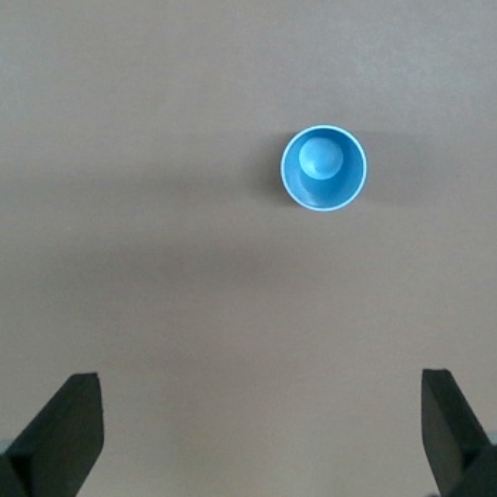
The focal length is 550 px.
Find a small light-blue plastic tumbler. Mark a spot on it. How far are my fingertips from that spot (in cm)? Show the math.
Where the fingertips would meet: pixel (262, 380), depth ≈ 16.4 cm
Small light-blue plastic tumbler: pixel (325, 163), depth ≈ 60.3 cm
Ahead = object depth - fingertip depth = 60.3 - 16.4 = 43.9 cm
Right of the fingertips ≈ 4.0 cm
Down from the fingertips ≈ -7.8 cm
Total distance = sqrt(ahead^2 + right^2 + down^2) = sqrt(43.9^2 + 4.0^2 + (-7.8)^2) = 44.8 cm
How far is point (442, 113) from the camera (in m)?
0.59
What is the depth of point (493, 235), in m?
0.61
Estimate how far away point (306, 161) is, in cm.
60.5
